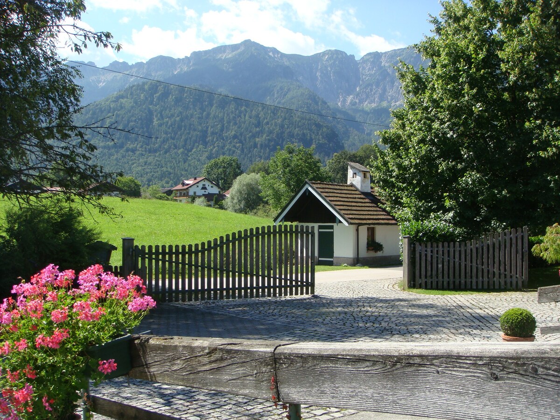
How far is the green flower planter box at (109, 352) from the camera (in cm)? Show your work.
Edge pixels: (88, 353), (131, 339)
Real size ≈ 23.5 cm
Size in pixels = √((131 − 88)² + (353 − 339)²) = 45 px
Focal length ≈ 510 px
Distance = focal length × real size ÷ size in pixels = 510 × 23.5 ÷ 45 = 266.3 cm
